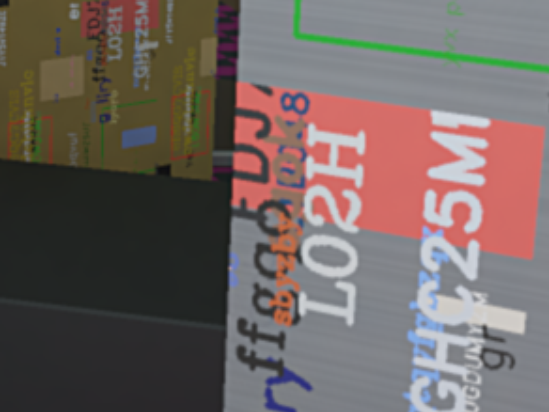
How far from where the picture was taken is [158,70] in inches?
24.23

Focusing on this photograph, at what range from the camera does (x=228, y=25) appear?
1.14 metres

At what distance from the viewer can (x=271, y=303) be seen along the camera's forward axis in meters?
0.34

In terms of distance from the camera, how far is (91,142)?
0.60 meters

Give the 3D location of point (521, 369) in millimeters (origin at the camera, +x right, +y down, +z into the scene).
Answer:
(50, 33, 322)

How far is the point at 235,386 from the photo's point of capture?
35.2cm

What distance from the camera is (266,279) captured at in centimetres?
34.1

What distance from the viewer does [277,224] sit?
0.34m

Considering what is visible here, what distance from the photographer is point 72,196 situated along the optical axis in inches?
17.76

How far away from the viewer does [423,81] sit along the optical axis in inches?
12.38
